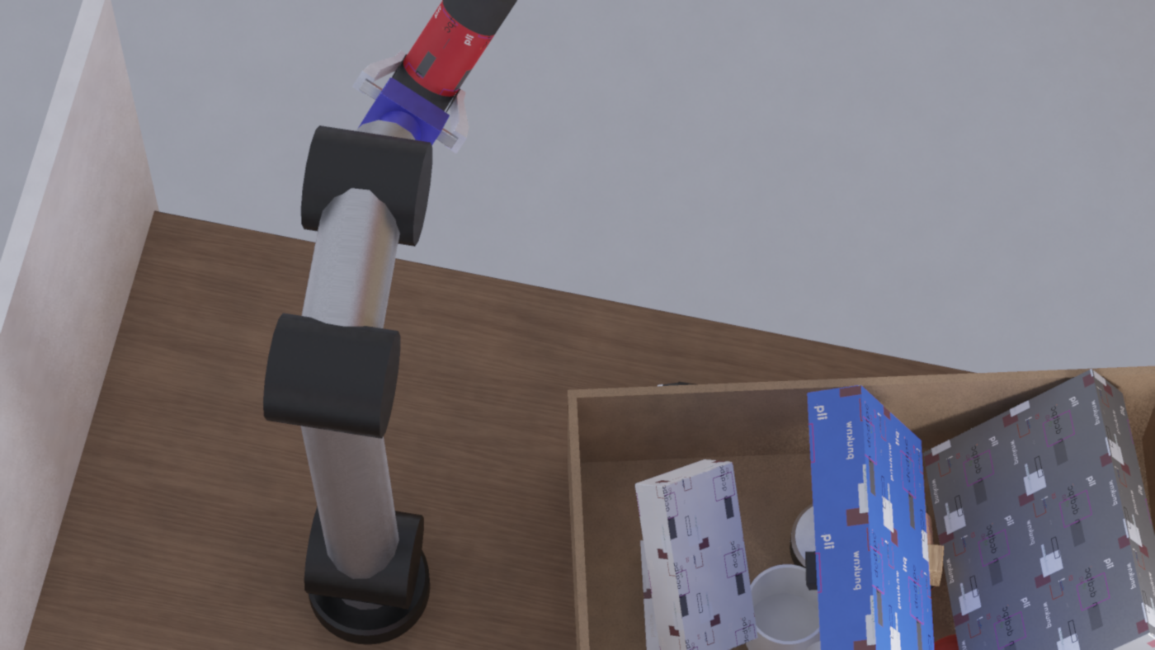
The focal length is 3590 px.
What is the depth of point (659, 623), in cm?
346.7
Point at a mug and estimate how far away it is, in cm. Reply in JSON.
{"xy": [784, 609], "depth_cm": 359.8}
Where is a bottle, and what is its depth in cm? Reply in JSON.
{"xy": [451, 47], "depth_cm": 341.9}
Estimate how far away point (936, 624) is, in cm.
360.8
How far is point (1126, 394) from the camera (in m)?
3.586
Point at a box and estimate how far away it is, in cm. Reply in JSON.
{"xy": [696, 558], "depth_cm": 345.0}
